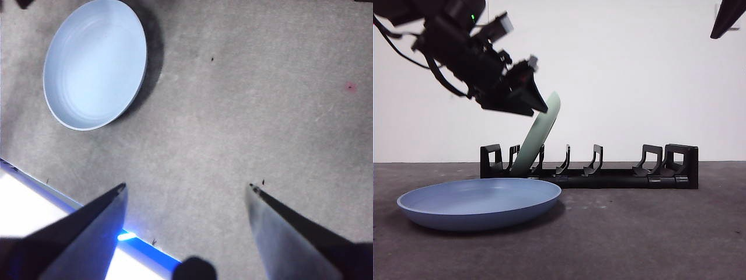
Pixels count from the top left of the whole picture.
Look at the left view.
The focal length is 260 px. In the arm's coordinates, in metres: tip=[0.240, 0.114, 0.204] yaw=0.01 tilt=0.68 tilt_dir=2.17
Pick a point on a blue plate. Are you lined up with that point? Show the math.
Blue plate: at (96, 65)
Spot straight below the gripper: (260, 194)
Offset right in the image ≈ -0.243 m
Offset up in the image ≈ 0.193 m
Image right, in the arm's axes = (cos(yaw), sin(yaw)) = (cos(0.01), sin(0.01)) = (1.000, 0.010)
Image up, in the arm's axes = (-sin(yaw), cos(yaw)) = (-0.010, 1.000)
Move = offset right · image right + offset up · image up = -0.243 · (1.000, 0.010) + 0.193 · (-0.010, 1.000) = (-0.245, 0.191) m
Goal = tip + move = (0.240, 0.114) + (-0.245, 0.191) = (-0.005, 0.305) m
Length of the move = √((-0.245)² + 0.191²) = 0.311 m
Lined up (within 0.02 m)? 0.311 ≥ 0.02, so no
